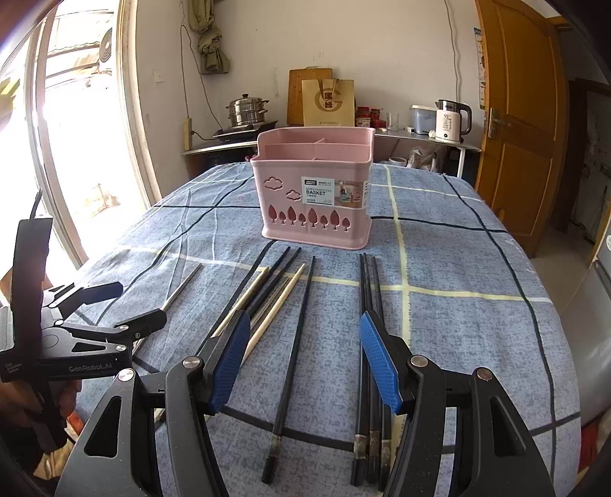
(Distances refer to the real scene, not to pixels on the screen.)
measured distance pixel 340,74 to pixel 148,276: 166.5 cm
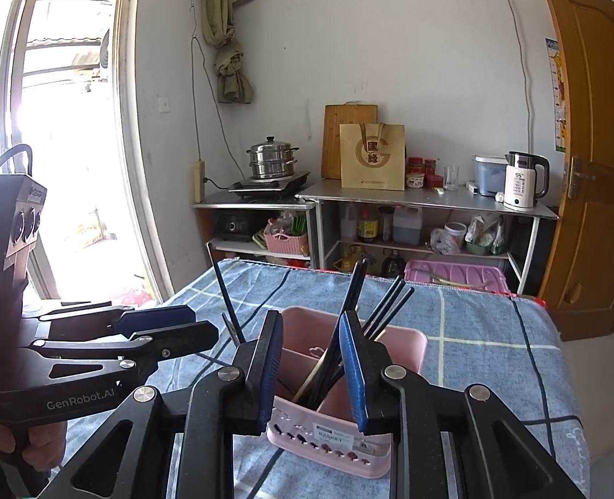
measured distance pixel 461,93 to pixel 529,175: 63.4 cm
